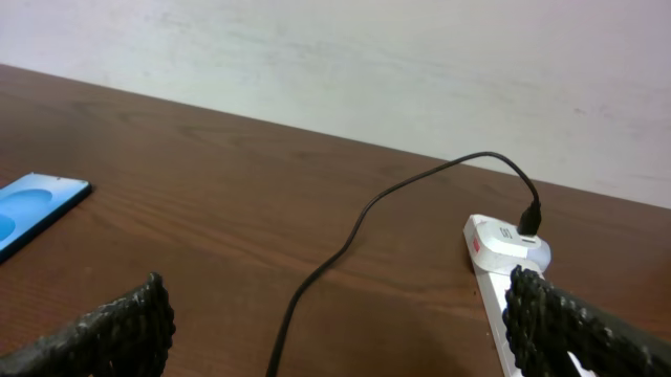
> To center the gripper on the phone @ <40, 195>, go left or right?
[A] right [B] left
B
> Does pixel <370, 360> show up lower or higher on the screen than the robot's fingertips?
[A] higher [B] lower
B
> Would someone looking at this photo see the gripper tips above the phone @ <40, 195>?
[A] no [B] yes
A
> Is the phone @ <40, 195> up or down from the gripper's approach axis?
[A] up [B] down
B
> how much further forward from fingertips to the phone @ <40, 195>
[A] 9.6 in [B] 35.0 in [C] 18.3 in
A
